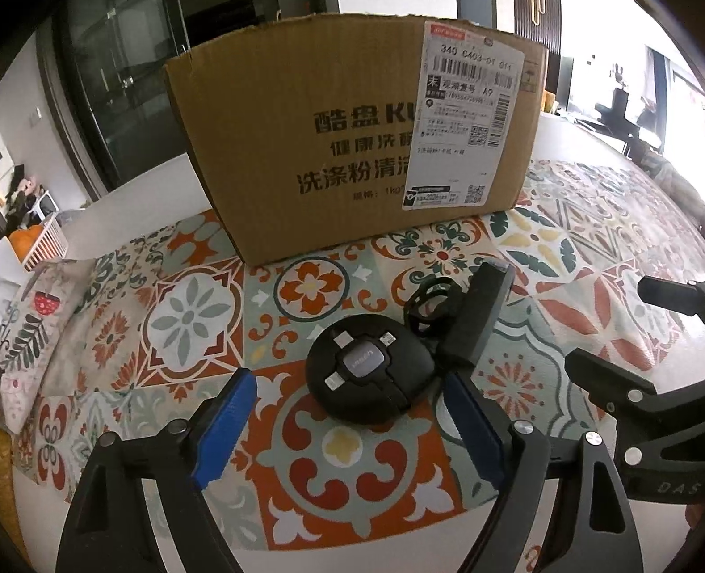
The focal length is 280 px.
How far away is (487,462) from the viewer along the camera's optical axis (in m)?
0.06

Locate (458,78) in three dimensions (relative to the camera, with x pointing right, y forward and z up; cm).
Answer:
(6.2, 11.7, 12.2)

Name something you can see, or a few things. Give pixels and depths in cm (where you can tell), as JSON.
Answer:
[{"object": "patterned tablecloth", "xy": [182, 317], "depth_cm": 17.3}, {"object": "floral cushion", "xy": [31, 334]}]

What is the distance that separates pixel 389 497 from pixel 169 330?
179 mm

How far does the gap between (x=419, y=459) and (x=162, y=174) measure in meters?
0.56

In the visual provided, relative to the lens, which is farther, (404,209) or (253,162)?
(404,209)

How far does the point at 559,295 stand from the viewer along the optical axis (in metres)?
0.16

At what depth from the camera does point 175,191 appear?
0.32 m

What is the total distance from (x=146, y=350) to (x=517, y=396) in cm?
24.5

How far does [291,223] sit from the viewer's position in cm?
17.3

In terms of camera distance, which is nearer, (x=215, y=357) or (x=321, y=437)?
(x=321, y=437)

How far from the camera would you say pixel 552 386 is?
0.390 ft

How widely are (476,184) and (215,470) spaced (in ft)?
0.74

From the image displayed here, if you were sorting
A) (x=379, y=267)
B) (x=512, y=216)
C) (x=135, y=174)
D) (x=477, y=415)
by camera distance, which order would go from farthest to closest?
(x=135, y=174) > (x=512, y=216) > (x=379, y=267) > (x=477, y=415)

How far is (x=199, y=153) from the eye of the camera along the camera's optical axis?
119mm

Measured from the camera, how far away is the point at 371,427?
121 millimetres

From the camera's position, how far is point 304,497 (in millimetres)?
99

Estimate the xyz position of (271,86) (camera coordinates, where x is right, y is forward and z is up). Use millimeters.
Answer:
(-39, 104, 99)
